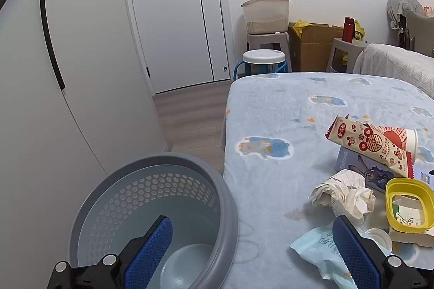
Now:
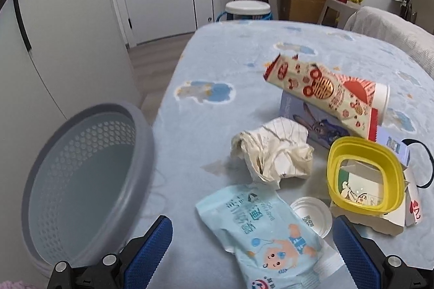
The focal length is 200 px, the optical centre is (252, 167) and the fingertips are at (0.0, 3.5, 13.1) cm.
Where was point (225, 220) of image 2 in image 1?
[325, 253]
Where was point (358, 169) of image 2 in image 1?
[403, 201]
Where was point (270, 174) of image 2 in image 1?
[354, 215]
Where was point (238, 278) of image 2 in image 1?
out of view
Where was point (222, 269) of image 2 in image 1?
out of view
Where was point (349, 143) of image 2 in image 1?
[396, 183]
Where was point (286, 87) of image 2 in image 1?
[345, 144]
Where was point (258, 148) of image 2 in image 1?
[341, 196]
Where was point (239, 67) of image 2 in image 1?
[287, 123]
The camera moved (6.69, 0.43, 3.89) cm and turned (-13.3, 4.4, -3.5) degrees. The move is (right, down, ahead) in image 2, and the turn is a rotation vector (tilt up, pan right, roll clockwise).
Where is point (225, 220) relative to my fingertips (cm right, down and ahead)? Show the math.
Match in image 1: (325, 253)
Lens distortion: too large to triangulate
Estimated depth: about 14.1 cm
Right of the camera: about -2.0 cm
Down from the camera: about 3.9 cm
Offset = (right, down, depth) - fingertips = (-2.0, 3.9, 14.1) - (0.0, 3.5, 13.1) = (-2.0, 0.4, 1.0) cm
Is that point where the fingertips would close? maybe
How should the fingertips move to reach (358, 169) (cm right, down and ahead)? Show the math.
Match in image 1: (403, 201)
Lens distortion: too large to triangulate
Estimated depth: about 16.4 cm
Right of the camera: about 9.7 cm
Down from the camera: about 0.2 cm
Offset = (right, down, depth) - fingertips = (9.7, 0.2, 16.4) - (0.0, 3.5, 13.1) = (9.7, -3.3, 3.3) cm
Is that point where the fingertips would close? no
